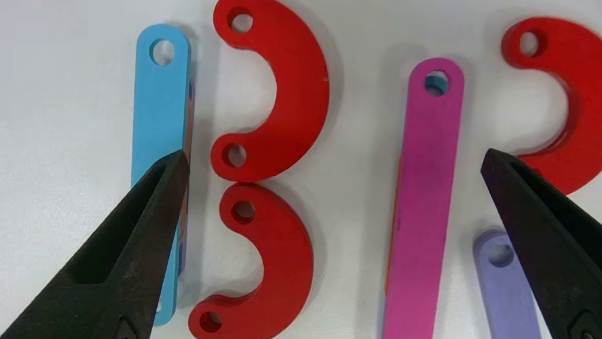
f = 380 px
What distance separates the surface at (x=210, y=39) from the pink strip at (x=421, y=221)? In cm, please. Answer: 11.1 cm
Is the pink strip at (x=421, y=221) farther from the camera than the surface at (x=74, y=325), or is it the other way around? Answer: the pink strip at (x=421, y=221)
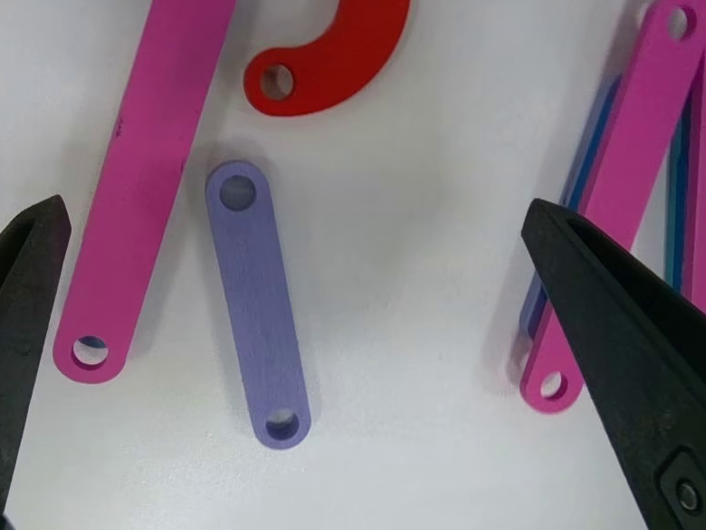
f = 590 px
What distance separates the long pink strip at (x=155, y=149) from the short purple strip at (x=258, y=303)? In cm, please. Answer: 5.2 cm
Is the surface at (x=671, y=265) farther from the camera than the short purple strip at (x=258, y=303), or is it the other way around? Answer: the surface at (x=671, y=265)
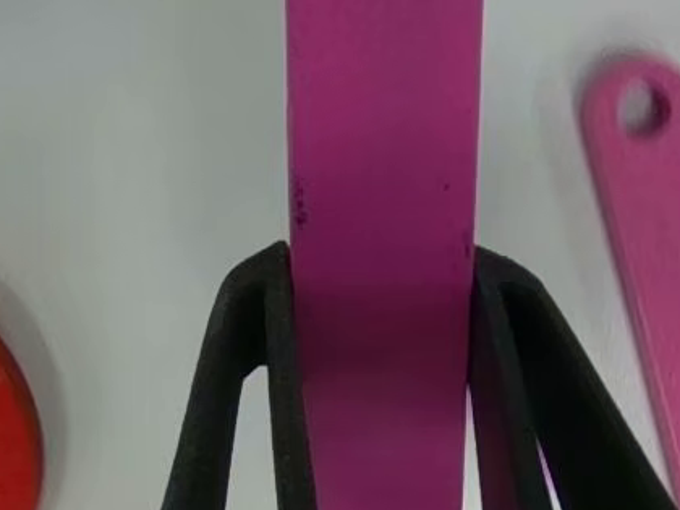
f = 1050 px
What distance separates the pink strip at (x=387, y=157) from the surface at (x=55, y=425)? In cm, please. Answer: 9.0 cm
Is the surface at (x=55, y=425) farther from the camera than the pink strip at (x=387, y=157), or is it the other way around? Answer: the surface at (x=55, y=425)
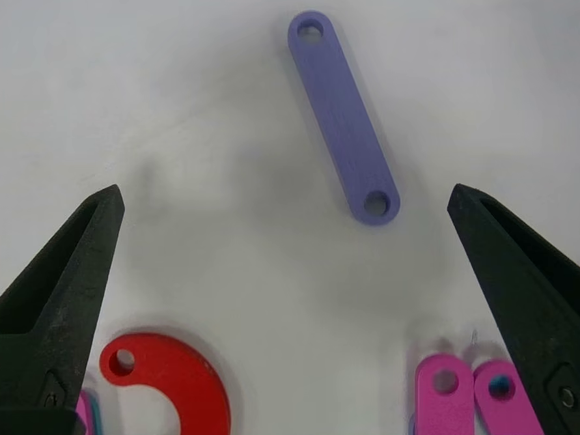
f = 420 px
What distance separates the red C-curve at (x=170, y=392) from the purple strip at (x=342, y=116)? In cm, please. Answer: 12.3 cm
